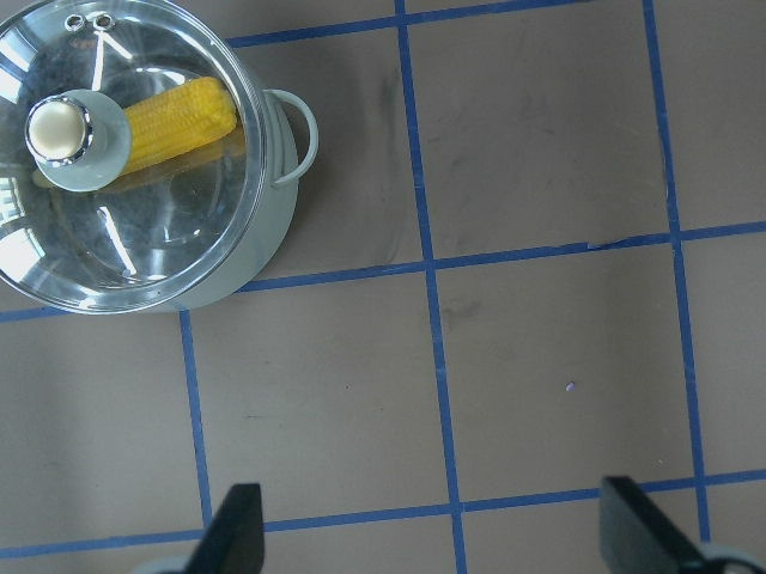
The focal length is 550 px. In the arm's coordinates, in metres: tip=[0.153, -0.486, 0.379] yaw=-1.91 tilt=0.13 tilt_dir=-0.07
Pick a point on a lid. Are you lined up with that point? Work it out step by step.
Lid: at (113, 230)
Spot straight below the gripper: (414, 360)
Error right in the image: about -0.262 m
Error up in the image: about 0.124 m
Image right, in the arm's axes = (cos(yaw), sin(yaw)) = (cos(-1.91), sin(-1.91)) = (-0.333, -0.943)
Image up, in the arm's axes = (-sin(yaw), cos(yaw)) = (0.943, -0.333)
Move = error right * image right + error up * image up = -0.262 * (-0.333, -0.943) + 0.124 * (0.943, -0.333) = (0.204, 0.206) m
Goal = tip + move = (0.153, -0.486) + (0.204, 0.206) = (0.357, -0.280) m
Distance to move = sqrt(0.204^2 + 0.206^2) = 0.290 m
Lined up (within 0.02 m)? 0.290 >= 0.02, so no
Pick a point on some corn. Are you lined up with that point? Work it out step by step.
Corn: at (180, 120)
Spot straight below the gripper: (414, 360)
Error right in the image: about -0.184 m
Error up in the image: about 0.205 m
Image right, in the arm's axes = (cos(yaw), sin(yaw)) = (cos(-1.91), sin(-1.91)) = (-0.333, -0.943)
Image up, in the arm's axes = (-sin(yaw), cos(yaw)) = (0.943, -0.333)
Move = error right * image right + error up * image up = -0.184 * (-0.333, -0.943) + 0.205 * (0.943, -0.333) = (0.255, 0.105) m
Goal = tip + move = (0.153, -0.486) + (0.255, 0.105) = (0.408, -0.381) m
Distance to move = sqrt(0.255^2 + 0.105^2) = 0.276 m
Lined up (within 0.02 m)? 0.276 >= 0.02, so no
